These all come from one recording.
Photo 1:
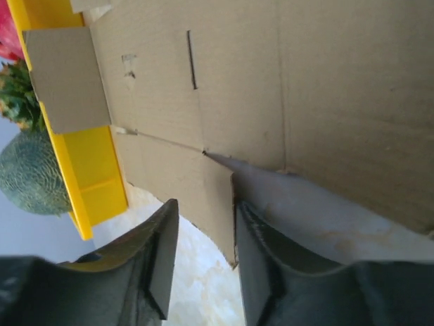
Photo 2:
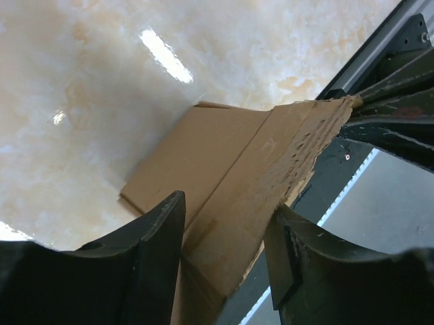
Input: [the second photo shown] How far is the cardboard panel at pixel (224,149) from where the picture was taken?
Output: Roughly 17.5 centimetres from the viewpoint.
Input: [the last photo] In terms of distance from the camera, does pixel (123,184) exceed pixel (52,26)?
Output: yes
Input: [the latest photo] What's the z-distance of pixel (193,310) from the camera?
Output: I'd say 12.6 centimetres.
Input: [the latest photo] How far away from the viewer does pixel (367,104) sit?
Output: 12.9 centimetres, roughly.
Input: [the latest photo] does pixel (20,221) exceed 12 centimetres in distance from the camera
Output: yes
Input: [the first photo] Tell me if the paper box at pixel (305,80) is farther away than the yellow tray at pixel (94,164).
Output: no
